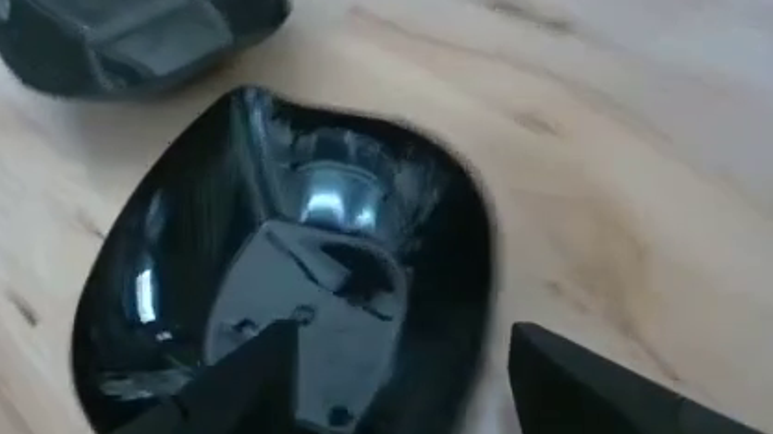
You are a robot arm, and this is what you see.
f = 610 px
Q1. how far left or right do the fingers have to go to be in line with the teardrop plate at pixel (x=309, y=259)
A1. 0.7 inches to the left

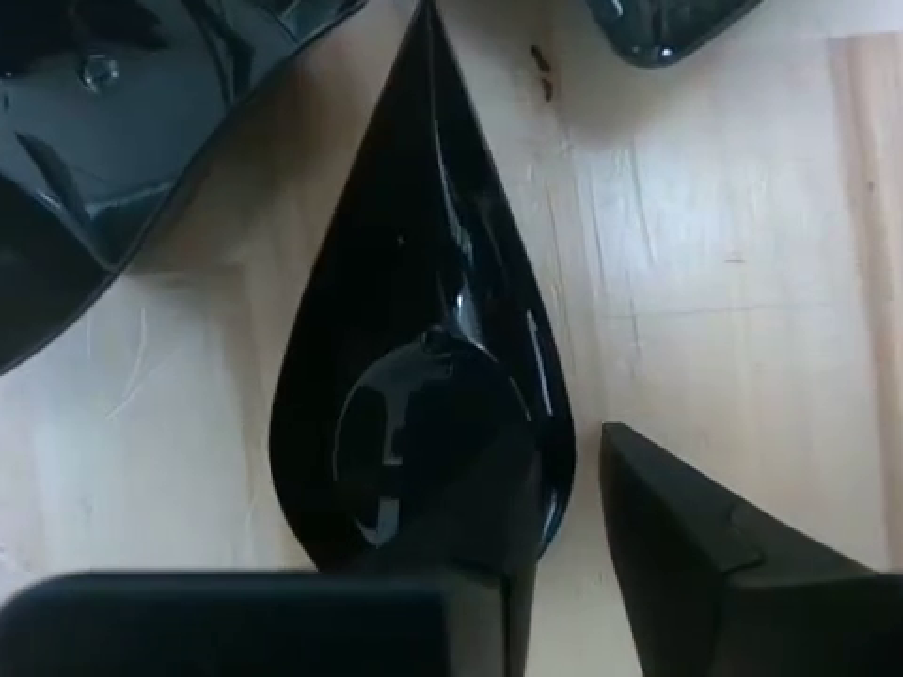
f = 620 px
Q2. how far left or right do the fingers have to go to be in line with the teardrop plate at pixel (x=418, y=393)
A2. 1.0 inches to the left

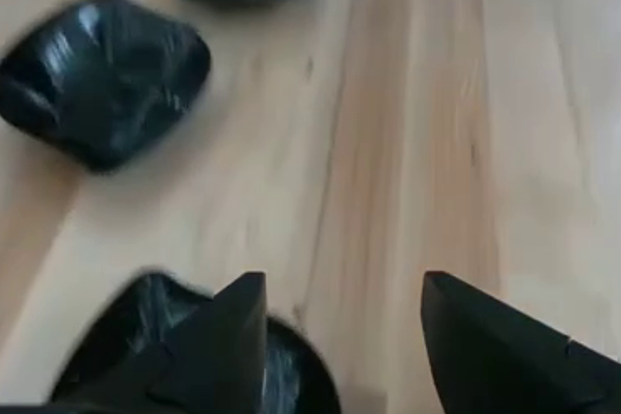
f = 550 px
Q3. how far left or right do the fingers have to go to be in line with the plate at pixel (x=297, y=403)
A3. 0.4 inches to the left

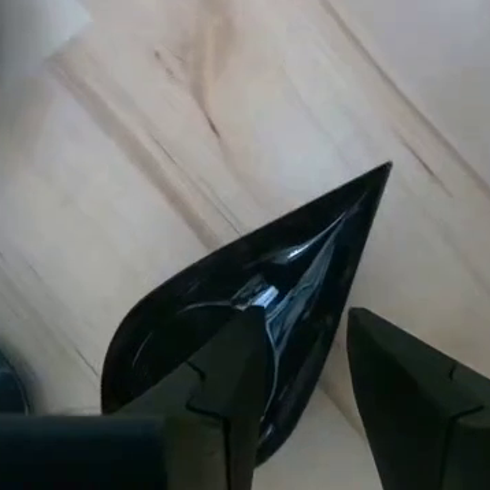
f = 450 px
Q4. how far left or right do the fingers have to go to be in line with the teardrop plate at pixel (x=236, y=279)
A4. 0.7 inches to the left

